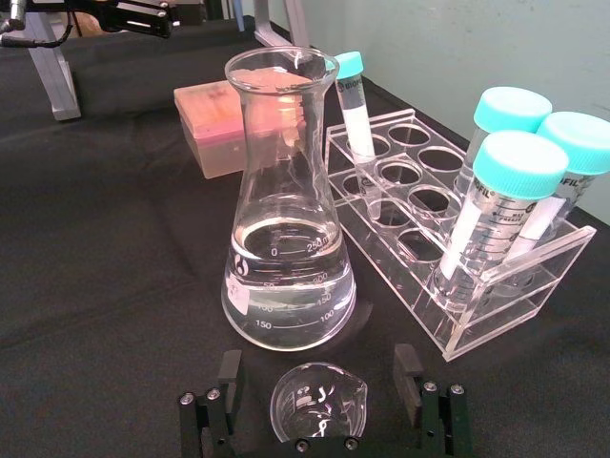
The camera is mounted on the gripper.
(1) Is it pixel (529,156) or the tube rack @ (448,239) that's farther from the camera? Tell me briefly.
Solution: I'd go with the tube rack @ (448,239).
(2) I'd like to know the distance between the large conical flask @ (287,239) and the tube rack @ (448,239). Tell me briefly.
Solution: I get 87 millimetres.
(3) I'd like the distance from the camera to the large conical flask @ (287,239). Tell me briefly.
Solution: Looks like 184 millimetres.
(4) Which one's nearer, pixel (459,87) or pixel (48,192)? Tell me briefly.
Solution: Pixel (48,192) is nearer.
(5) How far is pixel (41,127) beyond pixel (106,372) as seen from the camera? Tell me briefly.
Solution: Close to 200 millimetres.
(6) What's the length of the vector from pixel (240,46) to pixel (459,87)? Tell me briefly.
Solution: Close to 419 millimetres.
